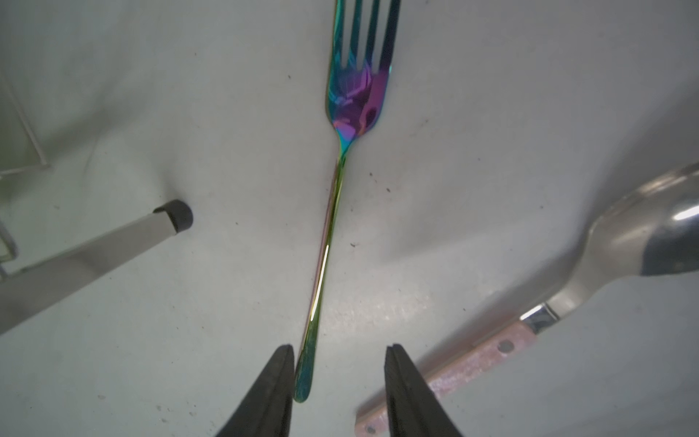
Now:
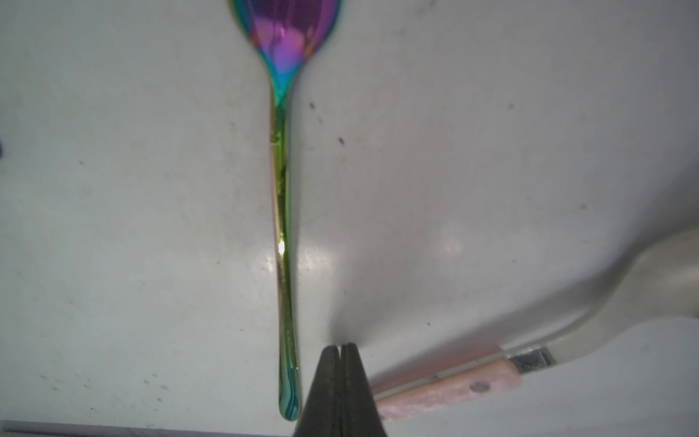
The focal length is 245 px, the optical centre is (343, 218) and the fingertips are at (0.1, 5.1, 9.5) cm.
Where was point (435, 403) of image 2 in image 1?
[473, 370]
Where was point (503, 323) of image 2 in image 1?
[510, 296]
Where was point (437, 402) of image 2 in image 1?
[475, 369]
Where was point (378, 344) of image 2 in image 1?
[419, 334]
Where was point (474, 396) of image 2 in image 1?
[502, 357]
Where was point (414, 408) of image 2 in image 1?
[457, 379]
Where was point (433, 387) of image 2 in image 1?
[470, 353]
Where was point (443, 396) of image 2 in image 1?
[479, 361]
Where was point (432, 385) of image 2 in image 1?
[469, 352]
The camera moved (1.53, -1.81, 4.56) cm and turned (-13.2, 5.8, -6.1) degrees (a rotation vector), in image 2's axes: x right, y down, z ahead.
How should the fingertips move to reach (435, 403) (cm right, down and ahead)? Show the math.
In image 1: (473, 370)
Lens distortion: small
Without the rotation = (473, 370) rotated by (13.2, -5.8, 6.1) degrees = (420, 306)
Shift in y = 306 − 403 = -97 px
Pixels from centre = 306 − 218 = 88 px
Depth = (focal length × move down − pixels from centre × move ahead) / shift = (245 × (-1.81) − 88 × 4.56) / (-97) = (-443.45 − 401.28) / (-97) = -844.73 / (-97) = 8.7 cm
Right of the camera ≈ 3.3 cm
Down from the camera ≈ 6.1 cm
Offset = (right, down, depth) − fingertips = (3.3, 6.1, 8.7) − (0.1, 5.1, 9.5) = (3.2, 1.0, -0.8) cm
Between the fingers? maybe
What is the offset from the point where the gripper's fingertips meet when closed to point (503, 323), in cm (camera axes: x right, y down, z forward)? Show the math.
In image 1: (510, 296)
Lens distortion: small
Without the rotation = (510, 296) rotated by (13.2, -5.8, 6.1) degrees = (464, 249)
Shift in y = 249 − 323 = -74 px
Pixels from centre = 249 − 218 = 31 px
Depth = (focal length × move down − pixels from centre × move ahead) / shift = (245 × (-1.81) − 31 × 4.56) / (-74) = (-443.45 − 141.36) / (-74) = -584.81 / (-74) = 7.9 cm
Right of the camera ≈ 5.2 cm
Down from the camera ≈ 3.2 cm
Offset = (right, down, depth) − fingertips = (5.2, 3.2, 7.9) − (0.1, 5.1, 9.5) = (5.1, -1.9, -1.6) cm
Between the fingers? no
